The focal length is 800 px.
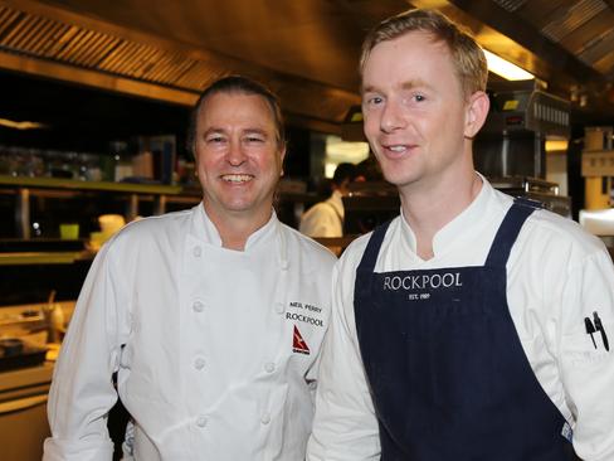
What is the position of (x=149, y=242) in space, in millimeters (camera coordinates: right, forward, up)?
(-398, 2031, -30)

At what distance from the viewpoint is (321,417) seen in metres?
1.72

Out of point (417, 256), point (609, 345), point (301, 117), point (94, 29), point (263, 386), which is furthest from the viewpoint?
point (301, 117)

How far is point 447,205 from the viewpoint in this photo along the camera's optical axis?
60.9 inches

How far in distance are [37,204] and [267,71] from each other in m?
1.65

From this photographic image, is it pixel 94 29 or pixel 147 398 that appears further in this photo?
pixel 94 29

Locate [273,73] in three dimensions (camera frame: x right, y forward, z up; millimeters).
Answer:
(-203, 4872, 956)

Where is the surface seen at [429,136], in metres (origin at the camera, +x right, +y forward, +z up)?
(0.22, 1.45, 0.17)

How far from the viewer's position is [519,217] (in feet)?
4.94

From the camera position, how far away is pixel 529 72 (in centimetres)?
364

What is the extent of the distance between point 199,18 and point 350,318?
2.32 m

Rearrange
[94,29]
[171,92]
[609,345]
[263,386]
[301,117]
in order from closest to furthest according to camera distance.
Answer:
1. [609,345]
2. [263,386]
3. [94,29]
4. [171,92]
5. [301,117]

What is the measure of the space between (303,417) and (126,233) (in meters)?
0.65

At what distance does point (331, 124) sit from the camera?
6334 millimetres

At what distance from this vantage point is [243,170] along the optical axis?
194cm

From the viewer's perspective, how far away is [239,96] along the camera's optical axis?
1.99 metres

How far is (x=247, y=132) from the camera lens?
1974 mm

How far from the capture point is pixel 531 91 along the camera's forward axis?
3011mm

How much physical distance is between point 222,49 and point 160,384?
271 centimetres

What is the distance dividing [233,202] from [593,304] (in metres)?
0.92

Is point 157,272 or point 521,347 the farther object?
point 157,272

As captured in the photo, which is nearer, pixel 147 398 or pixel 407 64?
pixel 407 64

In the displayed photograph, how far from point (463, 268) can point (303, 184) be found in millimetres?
5360
